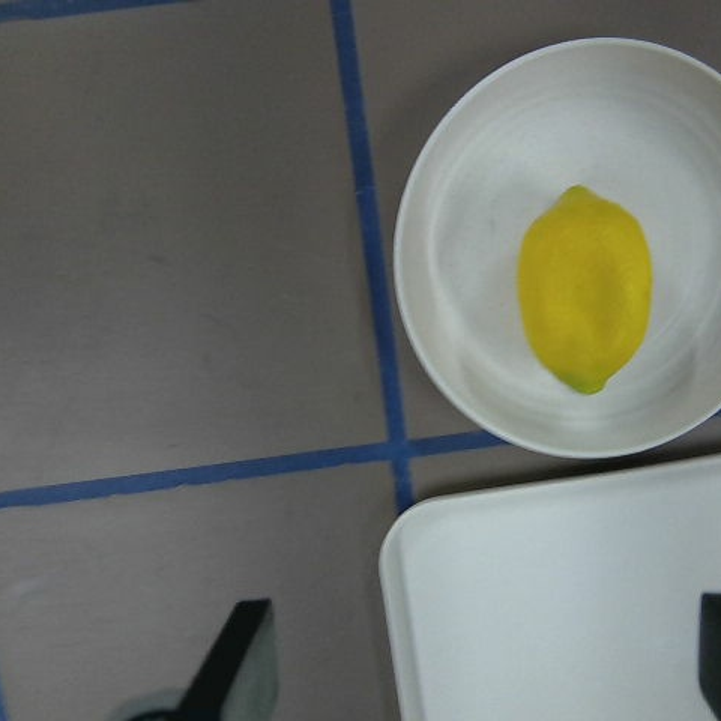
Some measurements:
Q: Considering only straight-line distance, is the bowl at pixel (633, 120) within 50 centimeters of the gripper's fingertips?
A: yes
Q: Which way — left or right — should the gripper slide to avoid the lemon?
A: left
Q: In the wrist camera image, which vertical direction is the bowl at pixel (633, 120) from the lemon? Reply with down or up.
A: up
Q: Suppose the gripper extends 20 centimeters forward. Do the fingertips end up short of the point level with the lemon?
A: no
